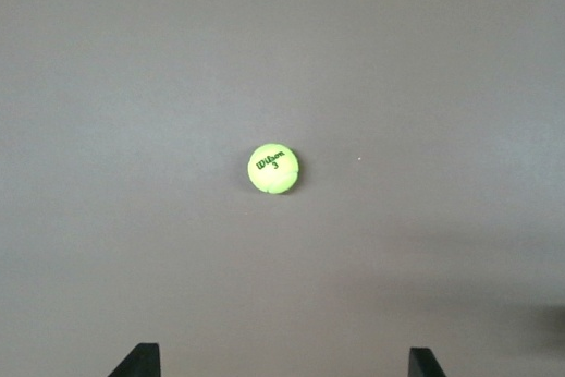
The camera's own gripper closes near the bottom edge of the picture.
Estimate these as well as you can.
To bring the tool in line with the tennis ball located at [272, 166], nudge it left.
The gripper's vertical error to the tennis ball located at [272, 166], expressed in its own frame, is 9 centimetres up.
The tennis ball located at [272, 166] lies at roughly 56 centimetres from the camera.
